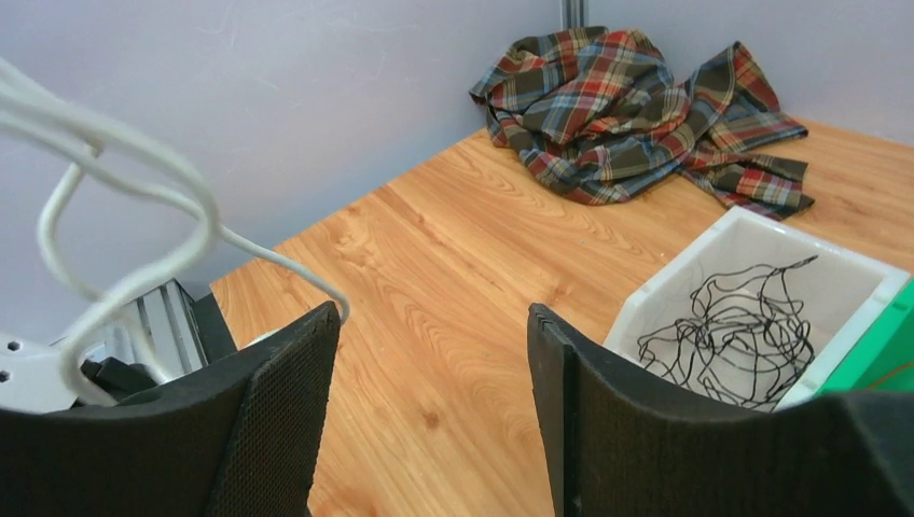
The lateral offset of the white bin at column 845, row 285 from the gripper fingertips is 28.9 cm to the right.
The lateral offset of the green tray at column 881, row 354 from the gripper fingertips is 26.8 cm to the right.
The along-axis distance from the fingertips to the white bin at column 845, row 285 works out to 11.8 cm.
